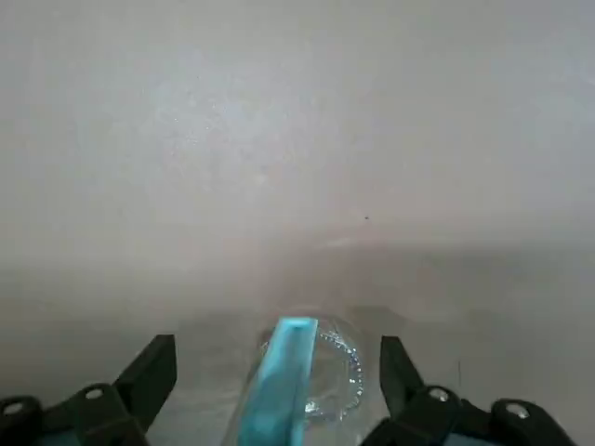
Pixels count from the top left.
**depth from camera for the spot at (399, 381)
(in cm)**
It's 11 centimetres away.

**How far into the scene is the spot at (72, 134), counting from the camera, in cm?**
Maybe 26 centimetres.

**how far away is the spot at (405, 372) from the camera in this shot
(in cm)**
11 centimetres from the camera.

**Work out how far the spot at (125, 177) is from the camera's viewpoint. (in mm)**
259 millimetres from the camera.

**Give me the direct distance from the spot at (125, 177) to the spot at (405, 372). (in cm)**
Roughly 23 centimetres in a straight line.

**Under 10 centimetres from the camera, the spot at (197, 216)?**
no

